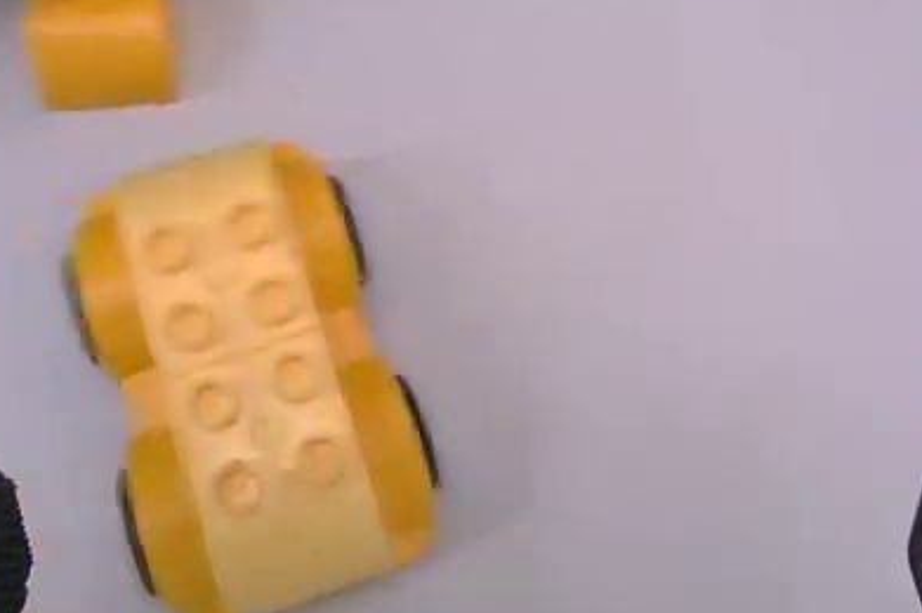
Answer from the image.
In the wrist camera image, pointing straight at the block at <97, 24> requires the gripper to move up.
The Euclidean distance from the gripper fingertips to the yellow car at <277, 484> is 8.4 centimeters.
In the pointing direction, the distance still to close between the jaws and the block at <97, 24> is 13.6 centimeters.
